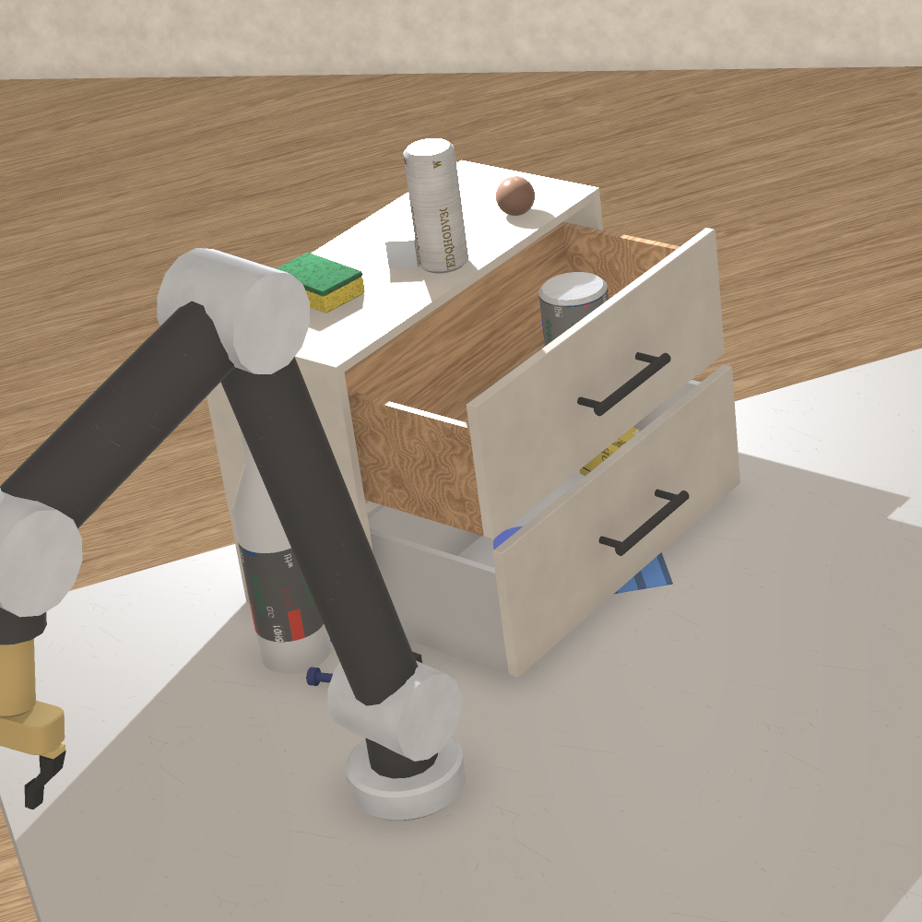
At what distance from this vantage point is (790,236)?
197.97 inches

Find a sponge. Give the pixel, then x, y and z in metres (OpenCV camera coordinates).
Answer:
[325, 280], at (-0.140, -0.186, 2.571)

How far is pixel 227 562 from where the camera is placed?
9.244ft

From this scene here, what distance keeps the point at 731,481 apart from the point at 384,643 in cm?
64.7

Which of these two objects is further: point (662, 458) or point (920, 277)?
point (920, 277)

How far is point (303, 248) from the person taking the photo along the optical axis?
5256 mm

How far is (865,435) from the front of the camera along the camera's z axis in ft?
9.49

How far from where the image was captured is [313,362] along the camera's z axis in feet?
8.12

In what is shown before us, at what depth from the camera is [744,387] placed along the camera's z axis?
177.70 inches

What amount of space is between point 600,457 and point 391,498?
370 mm

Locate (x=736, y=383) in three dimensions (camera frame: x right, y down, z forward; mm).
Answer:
(501, -142, 4532)

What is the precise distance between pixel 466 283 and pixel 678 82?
3.32 metres

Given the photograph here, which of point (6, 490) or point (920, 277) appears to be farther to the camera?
point (920, 277)

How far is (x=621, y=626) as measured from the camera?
2.62m

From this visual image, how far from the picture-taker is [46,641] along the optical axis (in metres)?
2.72

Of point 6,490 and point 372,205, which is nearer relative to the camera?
point 6,490

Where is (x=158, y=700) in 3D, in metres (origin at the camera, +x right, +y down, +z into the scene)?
(-0.316, 0.250, 2.599)

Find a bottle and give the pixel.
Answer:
(275, 581)

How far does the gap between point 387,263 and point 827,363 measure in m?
2.04
